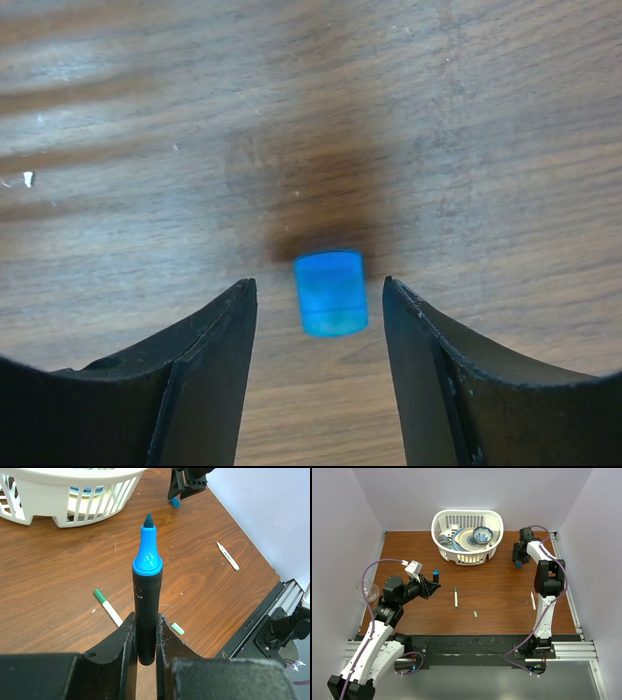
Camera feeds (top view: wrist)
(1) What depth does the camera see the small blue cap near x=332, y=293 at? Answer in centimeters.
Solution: Around 15.4 cm.
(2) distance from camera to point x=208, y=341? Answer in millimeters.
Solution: It's about 88 mm away.
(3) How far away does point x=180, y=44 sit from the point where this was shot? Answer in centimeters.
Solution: Roughly 13.4 cm.
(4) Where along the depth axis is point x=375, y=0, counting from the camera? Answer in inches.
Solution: 5.0 in.
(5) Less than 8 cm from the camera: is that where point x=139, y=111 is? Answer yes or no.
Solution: no
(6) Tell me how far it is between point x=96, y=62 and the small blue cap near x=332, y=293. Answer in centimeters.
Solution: About 11.4 cm.
